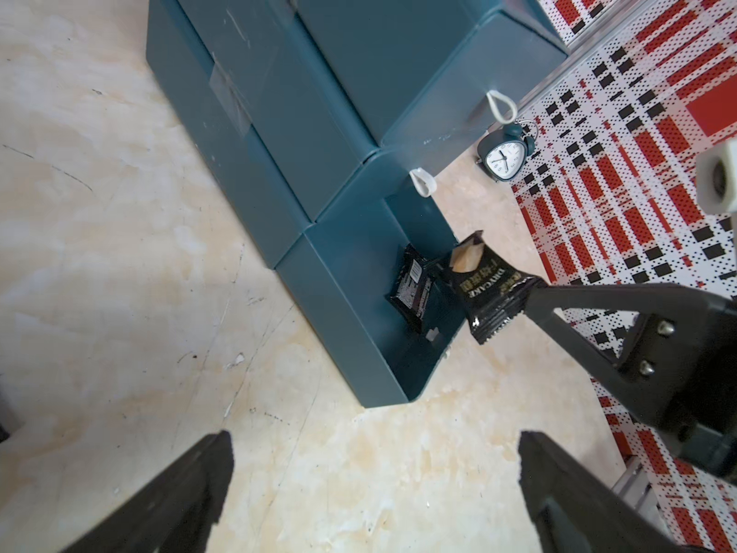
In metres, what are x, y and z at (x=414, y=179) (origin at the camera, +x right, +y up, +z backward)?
(0.037, 0.073, -0.248)

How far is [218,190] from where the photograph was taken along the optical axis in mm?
269

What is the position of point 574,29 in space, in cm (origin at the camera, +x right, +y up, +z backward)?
(42.6, 47.9, -63.1)

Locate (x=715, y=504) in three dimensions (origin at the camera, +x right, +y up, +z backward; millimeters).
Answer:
(560, -345, -495)

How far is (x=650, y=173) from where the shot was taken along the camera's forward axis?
57.2cm

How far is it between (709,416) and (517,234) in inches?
20.95

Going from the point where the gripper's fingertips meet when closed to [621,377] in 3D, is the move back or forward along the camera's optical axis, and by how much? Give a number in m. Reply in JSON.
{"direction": "forward", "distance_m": 0.064}

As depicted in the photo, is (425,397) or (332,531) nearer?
(332,531)

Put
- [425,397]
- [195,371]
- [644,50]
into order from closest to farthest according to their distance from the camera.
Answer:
[195,371] → [425,397] → [644,50]

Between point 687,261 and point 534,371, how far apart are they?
350mm

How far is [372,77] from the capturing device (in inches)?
5.60

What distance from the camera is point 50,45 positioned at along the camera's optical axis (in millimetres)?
233

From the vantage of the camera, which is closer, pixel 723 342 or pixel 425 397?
pixel 723 342

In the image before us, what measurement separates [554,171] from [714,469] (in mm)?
708

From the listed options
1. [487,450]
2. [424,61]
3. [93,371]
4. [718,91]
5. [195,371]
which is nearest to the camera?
[424,61]

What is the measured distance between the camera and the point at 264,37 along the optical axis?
0.174m

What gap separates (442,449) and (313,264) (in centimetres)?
21.8

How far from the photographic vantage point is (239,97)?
20.5 centimetres

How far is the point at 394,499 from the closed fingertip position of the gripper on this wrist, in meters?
0.206

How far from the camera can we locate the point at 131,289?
0.205m

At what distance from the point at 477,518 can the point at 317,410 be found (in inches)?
7.73

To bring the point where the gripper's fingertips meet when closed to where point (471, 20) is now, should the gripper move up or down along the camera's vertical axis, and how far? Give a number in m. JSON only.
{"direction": "up", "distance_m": 0.134}

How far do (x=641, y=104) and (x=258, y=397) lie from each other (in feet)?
2.643

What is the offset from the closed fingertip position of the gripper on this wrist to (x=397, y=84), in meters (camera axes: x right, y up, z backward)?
(0.011, 0.129, -0.040)

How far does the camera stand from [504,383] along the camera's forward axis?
411mm

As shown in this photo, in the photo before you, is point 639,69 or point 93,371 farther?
point 639,69

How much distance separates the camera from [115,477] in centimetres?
16.9
